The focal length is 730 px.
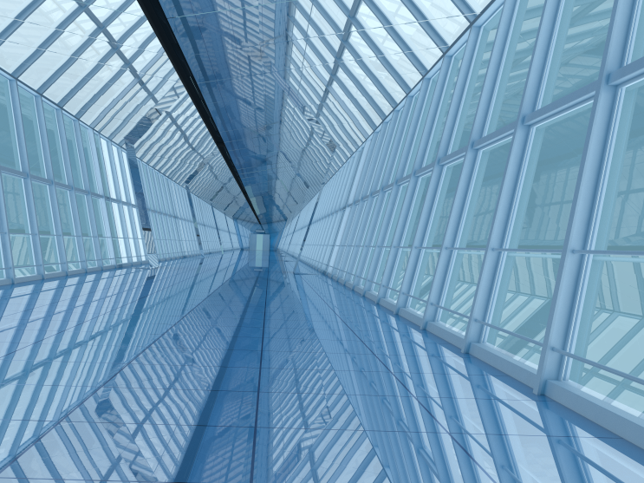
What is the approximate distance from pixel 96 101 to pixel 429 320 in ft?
37.8

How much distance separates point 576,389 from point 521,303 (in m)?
20.5

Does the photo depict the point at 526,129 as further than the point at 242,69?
No

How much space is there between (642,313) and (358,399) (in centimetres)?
3000

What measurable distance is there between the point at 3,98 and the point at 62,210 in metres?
5.91

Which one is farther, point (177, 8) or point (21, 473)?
point (177, 8)

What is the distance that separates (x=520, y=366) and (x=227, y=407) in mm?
2505

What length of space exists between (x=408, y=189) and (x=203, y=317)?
5115 mm

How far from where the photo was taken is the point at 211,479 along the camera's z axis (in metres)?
3.37

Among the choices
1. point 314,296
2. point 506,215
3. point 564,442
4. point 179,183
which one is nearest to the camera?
point 564,442

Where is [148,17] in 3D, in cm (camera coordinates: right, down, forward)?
(-220, -273, 890)

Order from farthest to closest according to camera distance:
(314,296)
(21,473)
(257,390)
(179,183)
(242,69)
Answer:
1. (179,183)
2. (314,296)
3. (242,69)
4. (257,390)
5. (21,473)

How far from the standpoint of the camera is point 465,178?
380 inches

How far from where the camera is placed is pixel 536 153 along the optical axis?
27764mm

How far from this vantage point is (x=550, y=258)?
88.4 ft

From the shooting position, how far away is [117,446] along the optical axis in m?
3.81

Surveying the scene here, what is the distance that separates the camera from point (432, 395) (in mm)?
5381

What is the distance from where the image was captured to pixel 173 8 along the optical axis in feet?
27.6

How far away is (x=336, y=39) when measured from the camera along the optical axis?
11219mm

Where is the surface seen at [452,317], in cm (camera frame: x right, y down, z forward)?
(355, 194, 2188)

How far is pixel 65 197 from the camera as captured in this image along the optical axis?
34395 mm

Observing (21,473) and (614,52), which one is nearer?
(21,473)

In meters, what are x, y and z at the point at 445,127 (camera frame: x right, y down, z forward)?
(1.94, -1.73, 11.63)
